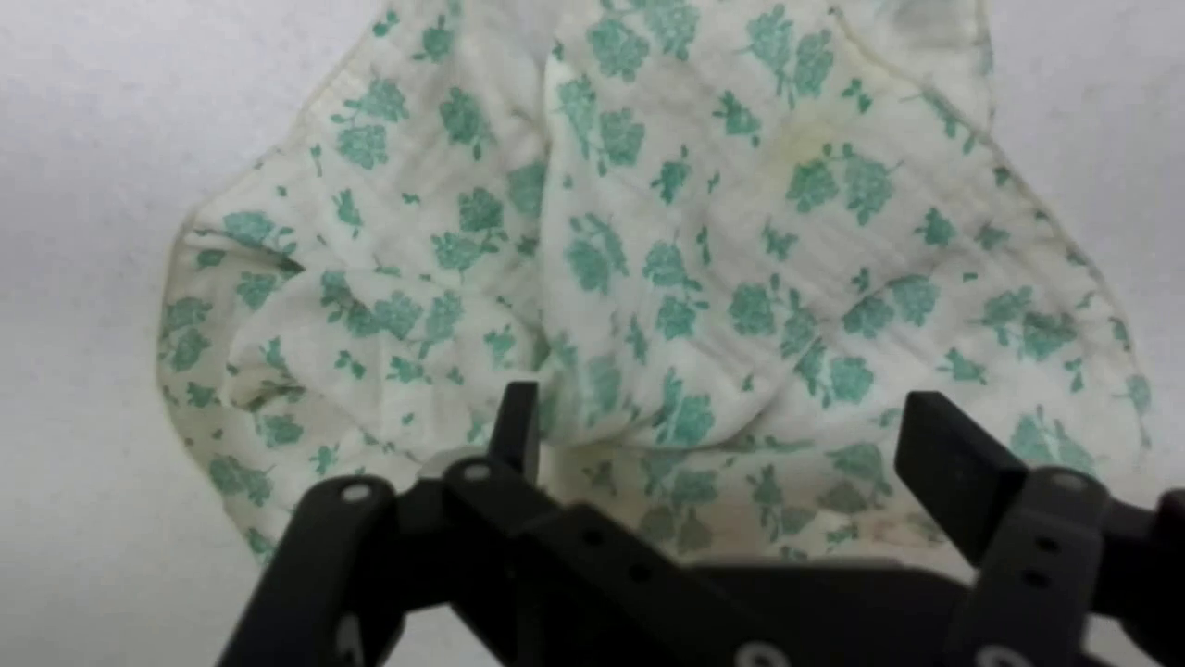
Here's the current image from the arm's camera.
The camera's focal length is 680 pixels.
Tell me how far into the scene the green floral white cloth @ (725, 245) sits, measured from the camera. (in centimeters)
17.4 cm

